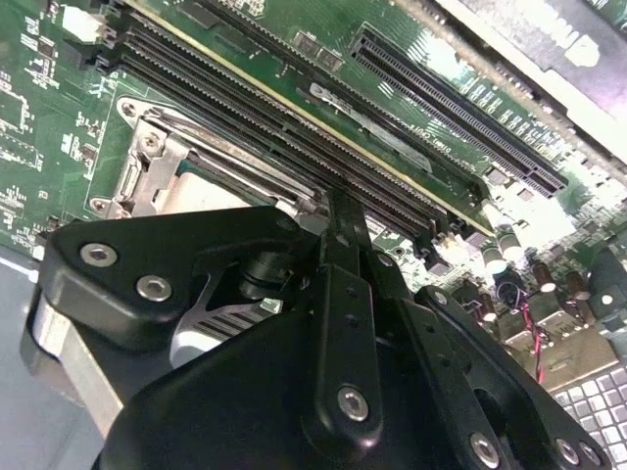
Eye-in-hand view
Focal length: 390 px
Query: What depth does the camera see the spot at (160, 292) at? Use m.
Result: It's roughly 0.073 metres from the lens.
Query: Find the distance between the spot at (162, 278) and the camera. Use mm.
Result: Somewhere near 76 millimetres.
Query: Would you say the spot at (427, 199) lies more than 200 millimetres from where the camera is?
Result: No
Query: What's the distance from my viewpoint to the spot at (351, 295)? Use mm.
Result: Roughly 95 millimetres.
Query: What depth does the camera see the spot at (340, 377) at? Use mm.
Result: Its depth is about 68 millimetres.
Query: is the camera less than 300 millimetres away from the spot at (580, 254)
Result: Yes
